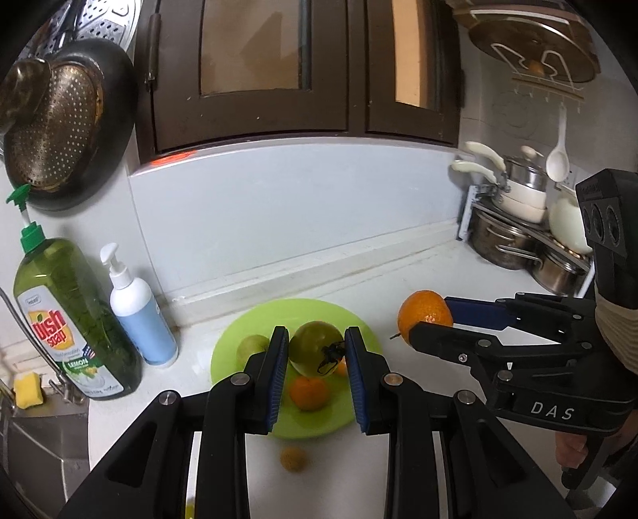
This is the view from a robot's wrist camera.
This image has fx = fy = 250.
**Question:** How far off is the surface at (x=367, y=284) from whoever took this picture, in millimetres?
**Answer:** About 458 mm

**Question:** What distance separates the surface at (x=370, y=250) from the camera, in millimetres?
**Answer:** About 478 mm

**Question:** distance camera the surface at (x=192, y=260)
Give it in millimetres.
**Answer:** About 331 mm

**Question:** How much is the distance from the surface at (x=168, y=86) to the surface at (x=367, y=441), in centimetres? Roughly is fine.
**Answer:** About 53 cm

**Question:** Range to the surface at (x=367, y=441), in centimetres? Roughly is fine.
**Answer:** About 22 cm

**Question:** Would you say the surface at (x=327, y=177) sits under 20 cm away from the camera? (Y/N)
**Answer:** N

